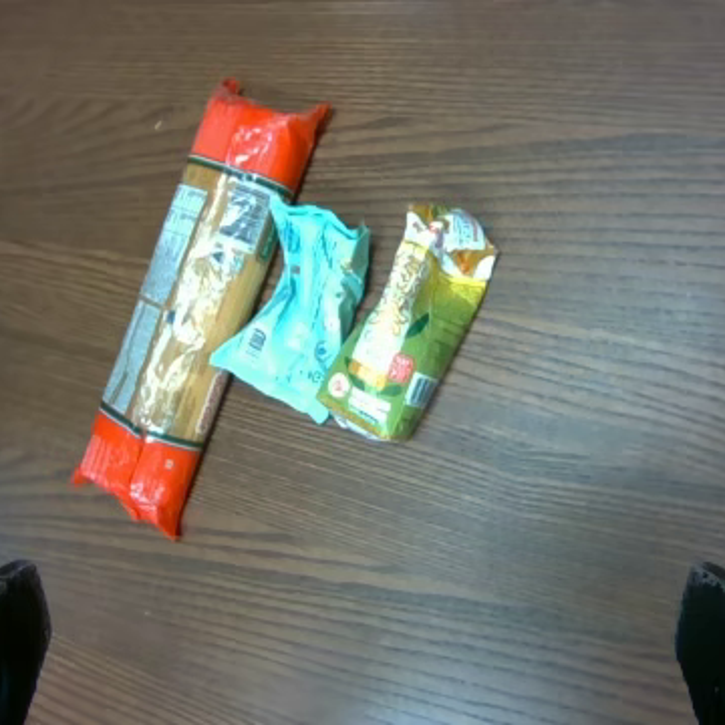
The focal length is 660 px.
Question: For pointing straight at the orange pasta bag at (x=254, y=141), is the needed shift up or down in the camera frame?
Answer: Up.

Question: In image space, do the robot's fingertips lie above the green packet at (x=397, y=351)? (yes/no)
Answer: No.

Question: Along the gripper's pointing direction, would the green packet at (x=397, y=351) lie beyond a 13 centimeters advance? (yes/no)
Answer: Yes.

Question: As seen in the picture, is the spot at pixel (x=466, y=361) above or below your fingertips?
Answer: Above.

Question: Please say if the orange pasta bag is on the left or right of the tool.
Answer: Left.

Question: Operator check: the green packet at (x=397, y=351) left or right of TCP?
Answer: Right.

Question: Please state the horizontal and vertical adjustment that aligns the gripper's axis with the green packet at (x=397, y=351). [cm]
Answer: Right by 2.0 centimeters; down by 7.7 centimeters.

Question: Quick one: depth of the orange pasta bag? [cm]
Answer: 42.7 centimeters.

